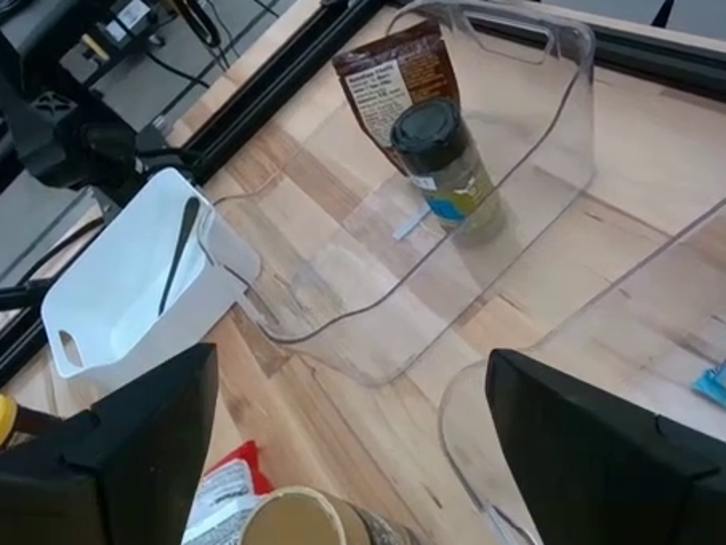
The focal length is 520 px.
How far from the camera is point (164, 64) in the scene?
259.9 cm

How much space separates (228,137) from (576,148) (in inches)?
15.32

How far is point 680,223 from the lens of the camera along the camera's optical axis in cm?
33.7

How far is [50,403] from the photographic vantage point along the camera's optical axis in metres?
0.539

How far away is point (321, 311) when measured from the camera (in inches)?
16.97

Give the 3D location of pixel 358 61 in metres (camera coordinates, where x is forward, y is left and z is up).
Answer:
(0.372, 0.005, 0.149)

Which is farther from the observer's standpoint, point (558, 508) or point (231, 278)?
point (231, 278)

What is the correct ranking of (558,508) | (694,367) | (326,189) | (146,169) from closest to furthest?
(558,508) → (694,367) → (326,189) → (146,169)

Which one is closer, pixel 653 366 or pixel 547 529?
pixel 547 529

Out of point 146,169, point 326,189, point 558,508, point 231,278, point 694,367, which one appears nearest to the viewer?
point 558,508

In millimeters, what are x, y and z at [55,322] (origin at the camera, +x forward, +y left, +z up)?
(479, 302, -49)

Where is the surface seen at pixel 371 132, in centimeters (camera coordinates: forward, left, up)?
(41.2, -0.5, 11.0)

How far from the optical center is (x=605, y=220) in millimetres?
361

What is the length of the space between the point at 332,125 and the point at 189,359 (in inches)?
19.35

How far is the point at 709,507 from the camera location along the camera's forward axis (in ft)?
0.194

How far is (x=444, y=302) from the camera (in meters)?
0.383

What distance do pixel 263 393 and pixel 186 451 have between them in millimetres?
341

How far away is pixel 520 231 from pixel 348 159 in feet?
0.643

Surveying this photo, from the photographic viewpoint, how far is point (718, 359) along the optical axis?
29.1 centimetres

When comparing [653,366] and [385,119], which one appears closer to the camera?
[653,366]

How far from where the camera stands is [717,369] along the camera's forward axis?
0.278m

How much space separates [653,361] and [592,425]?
0.861 feet

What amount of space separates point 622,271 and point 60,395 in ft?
1.800
